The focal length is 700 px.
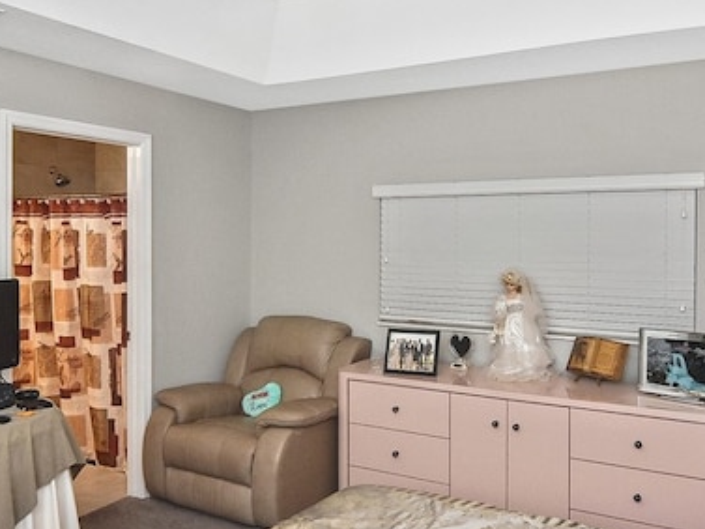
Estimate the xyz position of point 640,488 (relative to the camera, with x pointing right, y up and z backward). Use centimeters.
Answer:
(127, -99, -305)

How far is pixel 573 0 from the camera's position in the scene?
10.2ft

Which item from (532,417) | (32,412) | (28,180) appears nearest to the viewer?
(32,412)

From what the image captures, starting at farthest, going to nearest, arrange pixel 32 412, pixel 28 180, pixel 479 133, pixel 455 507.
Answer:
pixel 28 180 → pixel 479 133 → pixel 32 412 → pixel 455 507

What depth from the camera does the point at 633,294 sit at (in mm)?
3628

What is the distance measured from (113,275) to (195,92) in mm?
1252

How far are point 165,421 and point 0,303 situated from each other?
1.29m

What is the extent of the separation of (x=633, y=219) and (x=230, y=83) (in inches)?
91.3

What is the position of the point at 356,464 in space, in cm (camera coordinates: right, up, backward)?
(2, -110, -380)

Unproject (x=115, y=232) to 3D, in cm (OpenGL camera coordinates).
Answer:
(-148, 20, -438)

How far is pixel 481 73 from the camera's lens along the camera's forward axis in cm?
376

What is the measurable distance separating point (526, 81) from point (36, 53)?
2541 millimetres

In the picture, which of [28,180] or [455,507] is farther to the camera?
[28,180]

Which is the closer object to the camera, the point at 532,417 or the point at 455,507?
the point at 455,507

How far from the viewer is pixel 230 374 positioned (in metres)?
4.57

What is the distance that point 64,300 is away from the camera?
464cm

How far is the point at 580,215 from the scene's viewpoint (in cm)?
376

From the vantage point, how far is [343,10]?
3.68m

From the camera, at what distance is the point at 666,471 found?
9.79ft

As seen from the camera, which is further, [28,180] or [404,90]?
[28,180]

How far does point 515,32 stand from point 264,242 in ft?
7.56

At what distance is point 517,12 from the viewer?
3236 mm

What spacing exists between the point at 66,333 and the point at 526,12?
345 cm
